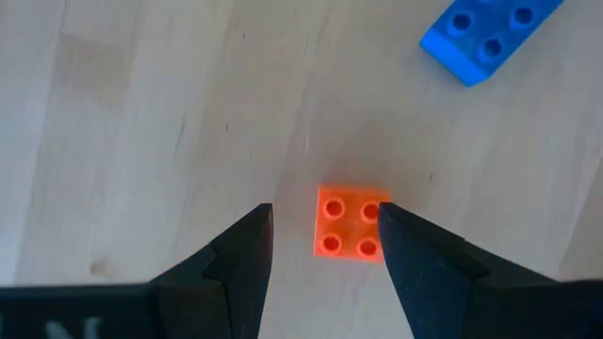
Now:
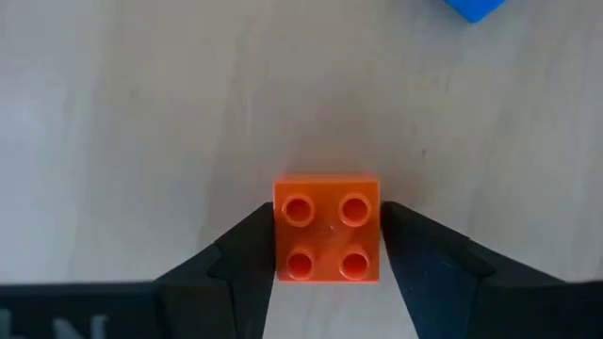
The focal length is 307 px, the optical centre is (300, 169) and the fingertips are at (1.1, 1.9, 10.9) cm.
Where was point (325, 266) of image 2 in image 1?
[348, 246]
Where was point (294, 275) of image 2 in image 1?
[326, 251]
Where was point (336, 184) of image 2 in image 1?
[362, 193]
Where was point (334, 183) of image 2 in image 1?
[361, 192]
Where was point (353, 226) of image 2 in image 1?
[370, 223]
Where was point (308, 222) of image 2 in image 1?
[339, 217]
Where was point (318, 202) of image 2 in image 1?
[348, 204]
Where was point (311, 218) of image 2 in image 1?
[342, 214]
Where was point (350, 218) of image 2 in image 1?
[368, 217]
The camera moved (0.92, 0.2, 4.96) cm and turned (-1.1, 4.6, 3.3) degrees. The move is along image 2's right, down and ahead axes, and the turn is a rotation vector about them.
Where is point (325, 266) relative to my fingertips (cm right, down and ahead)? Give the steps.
In image 1: (348, 246)
Lens distortion: small
Corrected for the turn = (348, 246) rotated by (1.1, -4.6, -3.3) degrees = (327, 237)
Parallax in y = 237 − 266 = -29 px
Pixels from centre = 237 − 169 = 68 px
Depth = (focal length × move down − pixels from centre × move ahead) / parallax = (307 × 0.2 − 68 × 4.96) / (-29) = (61.4 − 337.28) / (-29) = -275.88 / (-29) = 9.5 cm
Right of the camera = (x − centre x) × depth / focal length = (325 − 300) × 9.5 / 307 = 0.8 cm
Down from the camera = (y − centre y) × depth / focal length = (266 − 169) × 9.5 / 307 = 3.0 cm
Offset = (right, down, depth) − fingertips = (0.8, 3.0, 9.5) − (1.1, 1.9, 10.9) = (-0.3, 1.1, -1.4) cm
Between the fingers? yes
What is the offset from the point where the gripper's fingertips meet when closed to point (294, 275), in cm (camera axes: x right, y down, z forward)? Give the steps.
In image 1: (326, 251)
Lens distortion: small
Corrected for the turn = (326, 251) rotated by (1.1, -4.6, -3.3) degrees = (306, 243)
Parallax in y = 243 − 275 = -32 px
Pixels from centre = 243 − 169 = 74 px
Depth = (focal length × move down − pixels from centre × move ahead) / parallax = (307 × 0.2 − 74 × 4.96) / (-32) = (61.4 − 367.04) / (-32) = -305.64 / (-32) = 9.6 cm
Right of the camera = (x − centre x) × depth / focal length = (294 − 300) × 9.6 / 307 = -0.2 cm
Down from the camera = (y − centre y) × depth / focal length = (275 − 169) × 9.6 / 307 = 3.3 cm
Offset = (right, down, depth) − fingertips = (-0.2, 3.3, 9.6) − (1.1, 1.9, 10.9) = (-1.3, 1.4, -1.3) cm
Between the fingers? yes
